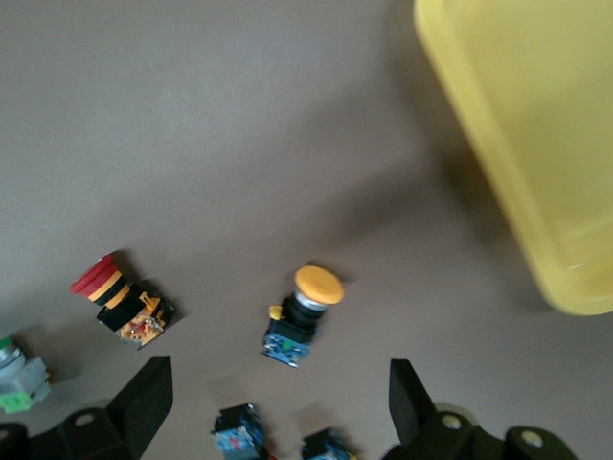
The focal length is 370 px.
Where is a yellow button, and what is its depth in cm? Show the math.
Pixel: (320, 285)
Edges: (296, 274), (342, 296)
Apparent span = √((342 - 296)² + (296 - 274)²) = 51 px
Actual span ≈ 3.8 cm
Distance = focal length × actual span / apparent span = 370 × 3.8 / 51 = 27.6 cm
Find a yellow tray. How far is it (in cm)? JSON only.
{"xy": [524, 66], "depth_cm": 23.2}
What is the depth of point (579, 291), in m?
0.263
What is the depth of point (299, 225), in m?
0.284
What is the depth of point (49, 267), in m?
0.311
